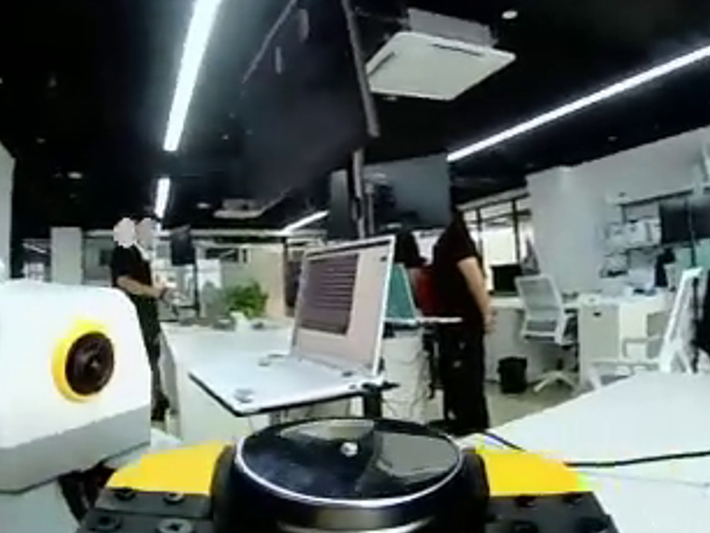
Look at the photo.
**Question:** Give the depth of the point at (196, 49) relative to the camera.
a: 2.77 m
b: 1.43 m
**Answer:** a

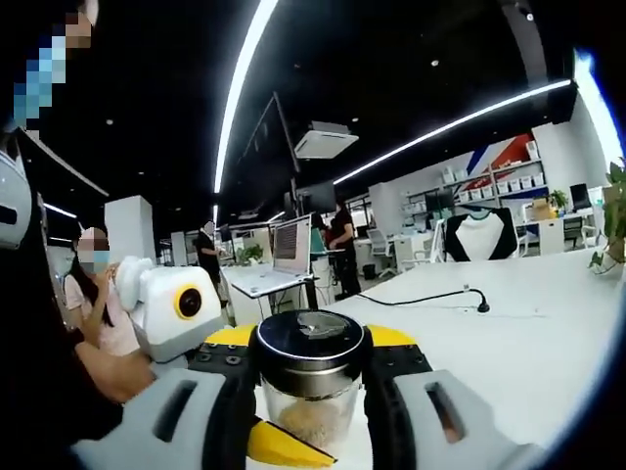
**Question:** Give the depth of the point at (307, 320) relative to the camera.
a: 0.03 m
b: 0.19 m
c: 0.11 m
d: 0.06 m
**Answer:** c

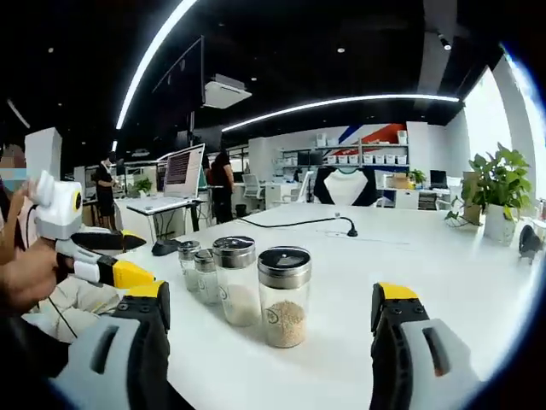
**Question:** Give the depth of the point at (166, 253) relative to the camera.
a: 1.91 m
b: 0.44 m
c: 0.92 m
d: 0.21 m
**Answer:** b

